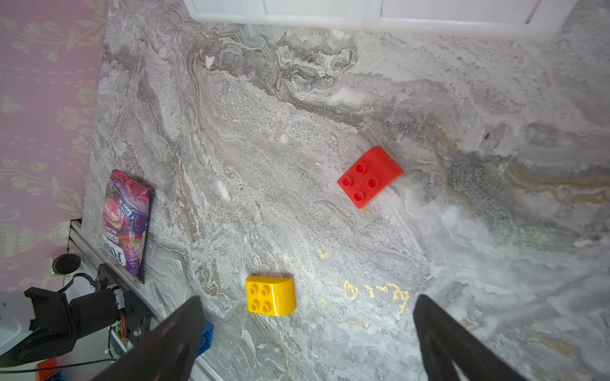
Quick check: fingertips to the yellow brick located at (x=270, y=295), along the approach axis, how far? In centimetres, please. 9.4 centimetres
How far must the end effector move forward until its tips are level with the red brick located at (x=369, y=176)? In centimetres, please. 10.6 centimetres
The gripper needs to line up with the red brick located at (x=369, y=176); what side-to-side move does that take? In centimetres, please. Right by 5.6 centimetres
Using the camera on my hand, how far up or down is the red brick located at (x=369, y=176) from where I point? In centimetres, please. Up by 1.1 centimetres
what sideways move puts the gripper in line with the yellow brick located at (x=270, y=295)? In centimetres, please. Left by 3.7 centimetres
